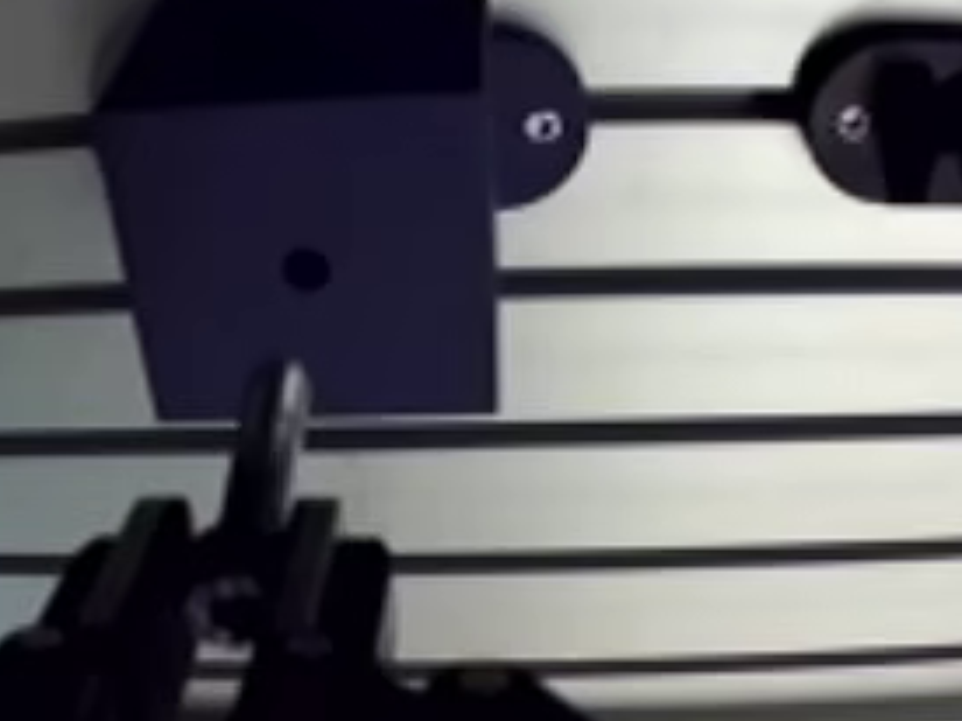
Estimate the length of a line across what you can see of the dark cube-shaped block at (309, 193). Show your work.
Real span ≈ 7.3 cm
Opposite edges: (115, 199), (492, 188)
Span in the image = √((492 − 115)² + (199 − 188)²) = 377 px
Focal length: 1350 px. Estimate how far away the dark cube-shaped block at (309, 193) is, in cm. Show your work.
Depth = focal length × real span / span in the image = 1350 × 7.3 / 377 = 26.1 cm
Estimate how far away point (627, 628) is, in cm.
42.6
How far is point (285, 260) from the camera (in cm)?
26.1
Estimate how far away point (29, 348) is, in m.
0.361
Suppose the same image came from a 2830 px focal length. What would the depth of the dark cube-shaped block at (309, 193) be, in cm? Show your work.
Depth = focal length × real span / span in the image = 2830 × 7.3 / 377 = 54.8 cm
